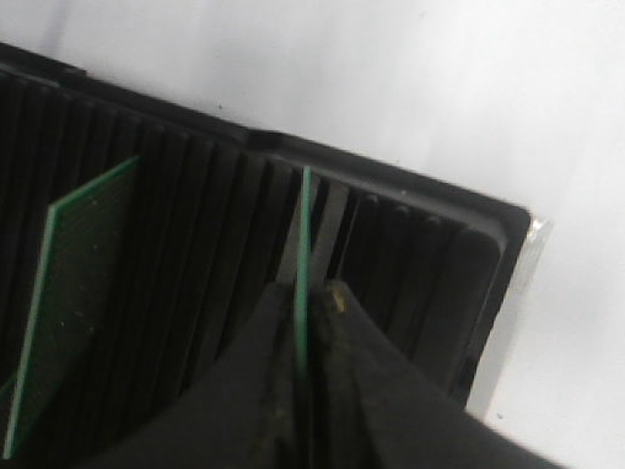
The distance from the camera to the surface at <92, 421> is 0.214 m.
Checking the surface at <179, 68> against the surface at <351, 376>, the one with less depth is the surface at <351, 376>.
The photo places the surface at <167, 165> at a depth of 0.198 m.
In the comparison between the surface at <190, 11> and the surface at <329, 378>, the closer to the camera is the surface at <329, 378>.
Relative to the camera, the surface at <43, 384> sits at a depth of 0.157 m.
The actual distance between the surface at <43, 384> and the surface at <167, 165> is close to 0.076 m.
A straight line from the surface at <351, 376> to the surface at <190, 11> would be 0.184 m long.
